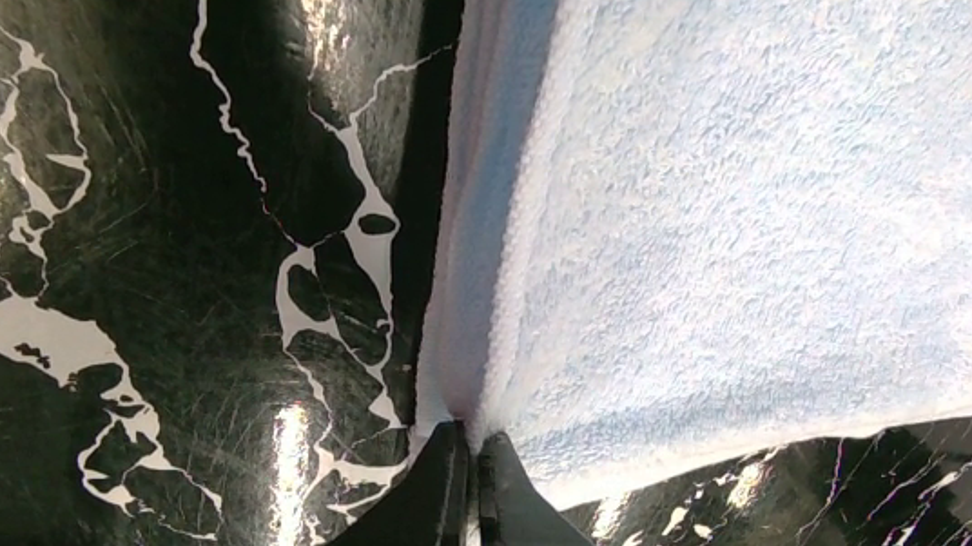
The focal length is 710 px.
Input: How far away from the fingertips is the towel at 755,202?
[1] 18 centimetres [2] 8 centimetres [3] 4 centimetres
Output: 2
